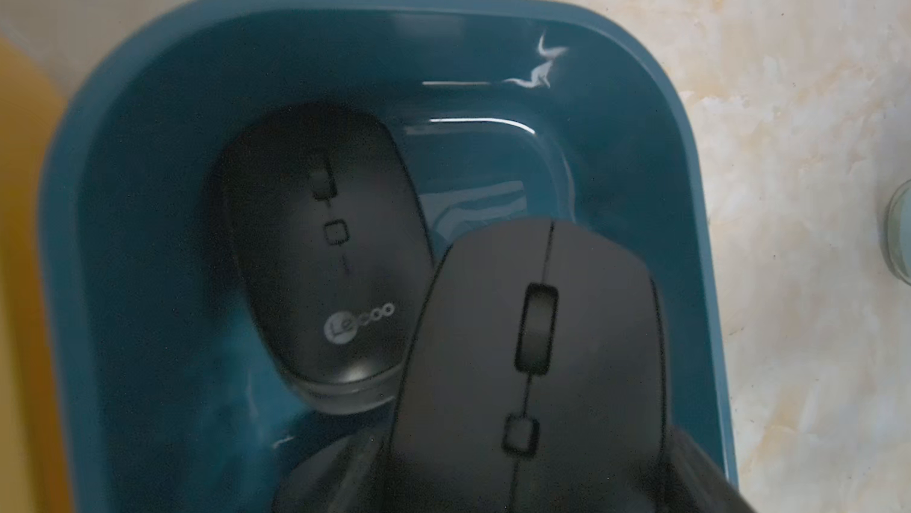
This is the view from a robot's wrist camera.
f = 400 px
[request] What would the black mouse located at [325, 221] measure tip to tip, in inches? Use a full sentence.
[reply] The maximum extent of the black mouse located at [325, 221] is roughly 3 inches.
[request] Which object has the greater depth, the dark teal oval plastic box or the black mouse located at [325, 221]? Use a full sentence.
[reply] Between the dark teal oval plastic box and the black mouse located at [325, 221], the more distant from the lens is the dark teal oval plastic box.
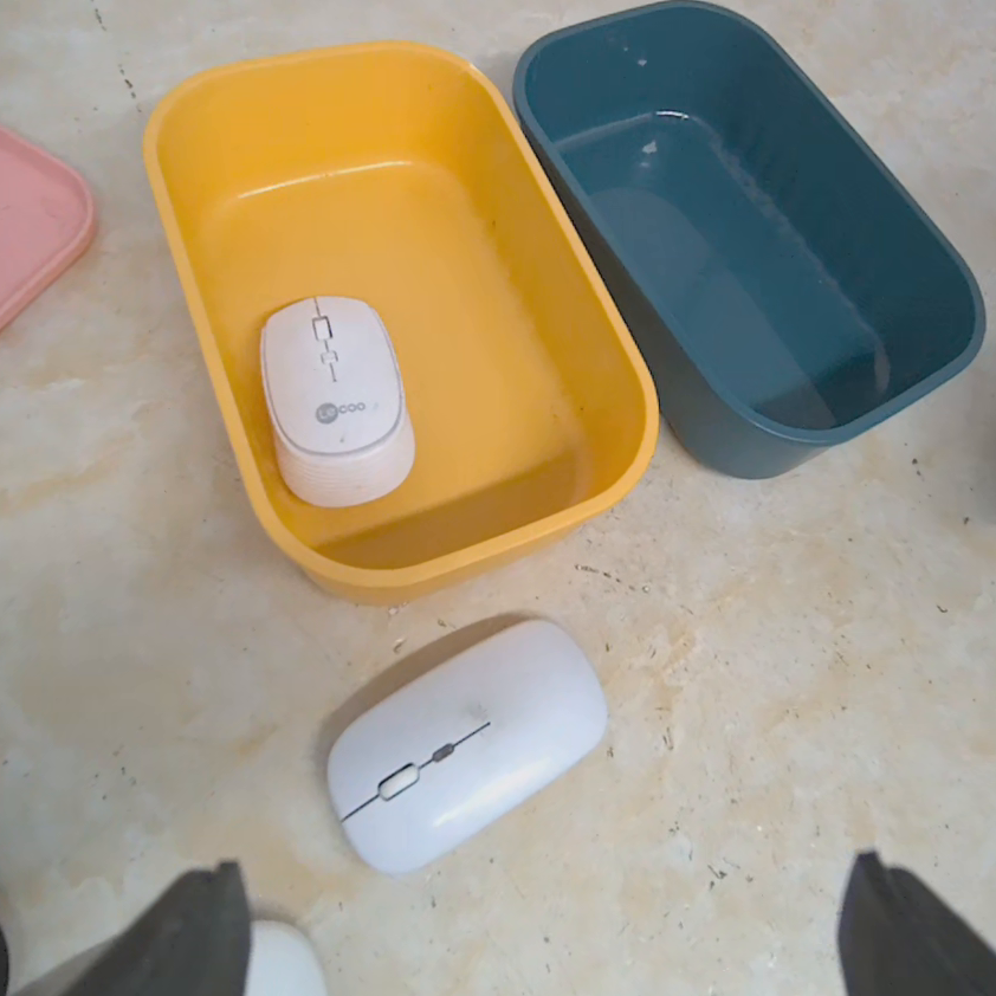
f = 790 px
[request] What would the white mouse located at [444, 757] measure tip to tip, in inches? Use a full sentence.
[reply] The maximum extent of the white mouse located at [444, 757] is roughly 4 inches.
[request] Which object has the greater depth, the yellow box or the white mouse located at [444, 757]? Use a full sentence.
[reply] Between the yellow box and the white mouse located at [444, 757], the more distant from the lens is the yellow box.
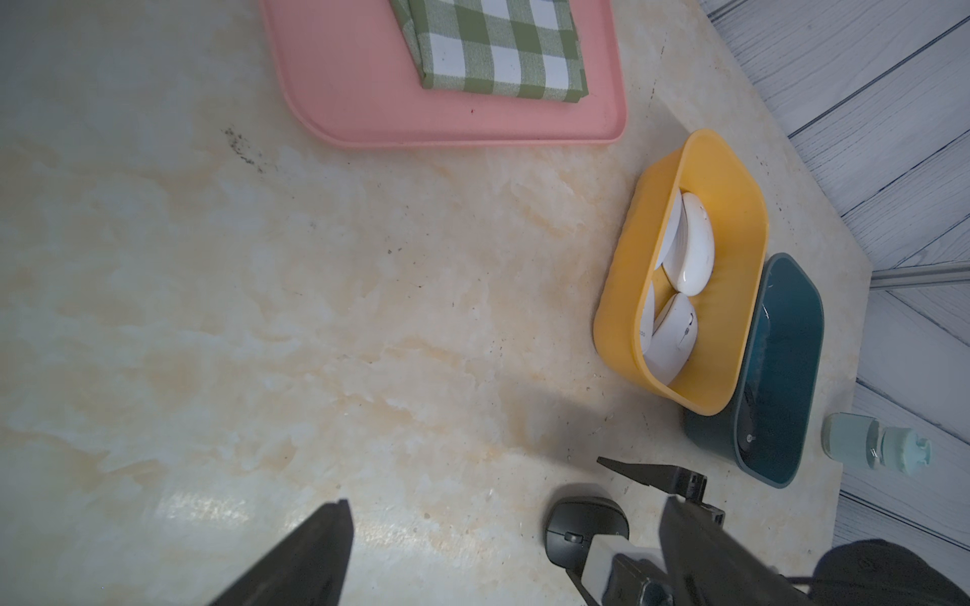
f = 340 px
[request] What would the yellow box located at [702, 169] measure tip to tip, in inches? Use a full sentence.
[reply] The maximum extent of the yellow box located at [702, 169] is roughly 10 inches.
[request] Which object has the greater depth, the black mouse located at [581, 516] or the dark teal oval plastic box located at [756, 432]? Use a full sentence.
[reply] Between the black mouse located at [581, 516] and the dark teal oval plastic box located at [756, 432], the more distant from the lens is the dark teal oval plastic box.
